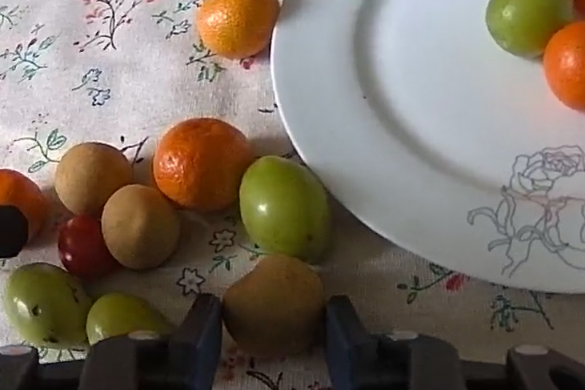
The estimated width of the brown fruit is 2.7 cm.
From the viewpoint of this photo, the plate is 19.4 cm away.
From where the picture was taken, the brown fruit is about 13.9 cm away.
